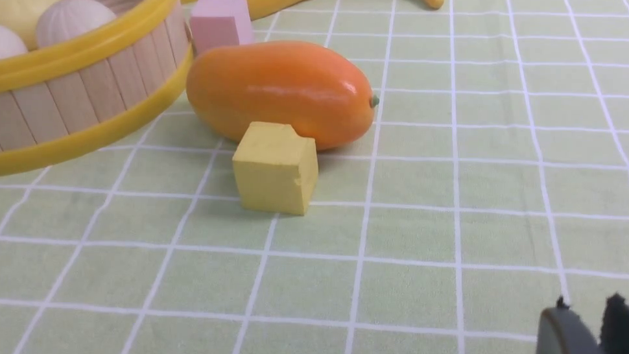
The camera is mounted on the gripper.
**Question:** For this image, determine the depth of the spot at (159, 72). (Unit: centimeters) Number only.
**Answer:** 39.1

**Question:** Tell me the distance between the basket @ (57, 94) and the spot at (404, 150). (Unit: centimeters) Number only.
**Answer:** 19.9

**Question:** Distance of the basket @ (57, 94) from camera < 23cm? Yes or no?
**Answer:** no

